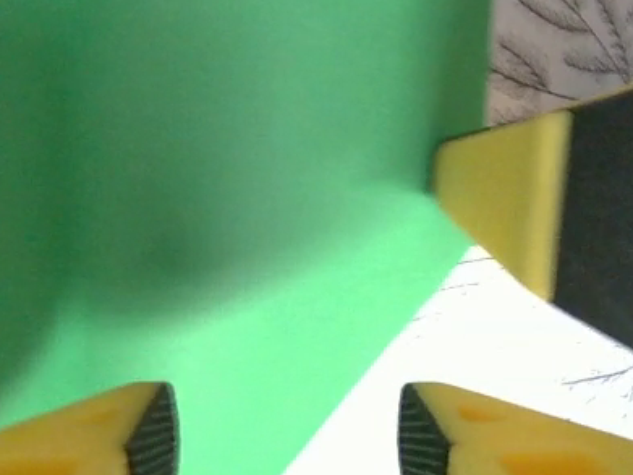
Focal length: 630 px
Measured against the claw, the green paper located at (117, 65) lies left.
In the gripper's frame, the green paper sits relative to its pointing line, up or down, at 3.9 centimetres up.
